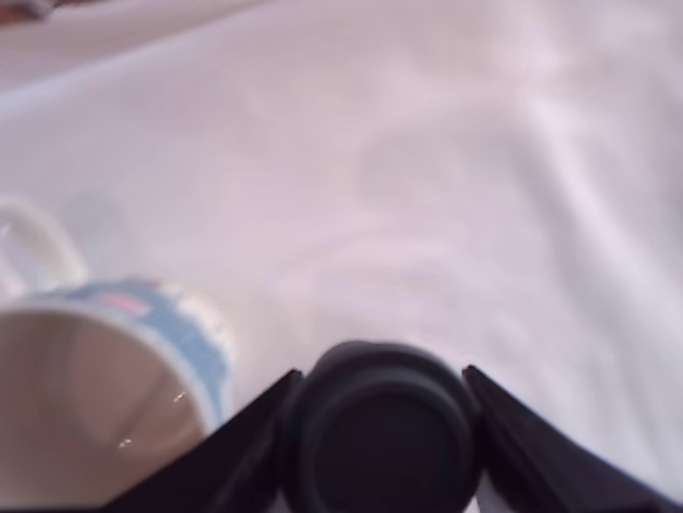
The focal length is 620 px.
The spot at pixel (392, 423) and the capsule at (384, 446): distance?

0.4 centimeters

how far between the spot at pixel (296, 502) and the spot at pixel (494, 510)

3.3 centimeters

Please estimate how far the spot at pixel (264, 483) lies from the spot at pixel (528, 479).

4.1 centimeters

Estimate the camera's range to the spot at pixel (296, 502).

10.0 centimeters

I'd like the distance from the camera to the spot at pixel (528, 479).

8.7 centimeters

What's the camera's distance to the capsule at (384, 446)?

9.8 centimeters

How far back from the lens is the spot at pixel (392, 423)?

9.8 centimeters

